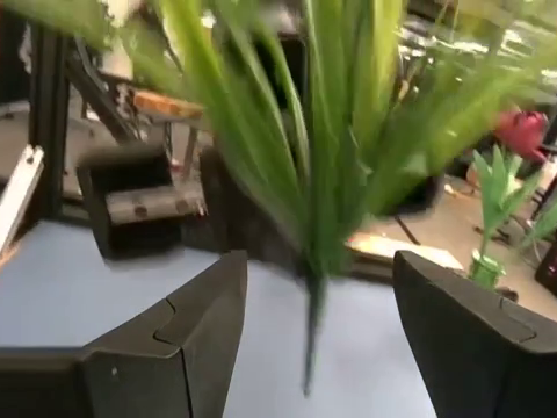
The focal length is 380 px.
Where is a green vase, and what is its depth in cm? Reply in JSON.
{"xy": [485, 273], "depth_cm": 48.8}
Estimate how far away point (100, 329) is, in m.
0.386
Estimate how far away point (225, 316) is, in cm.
7.9
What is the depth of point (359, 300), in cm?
57.4
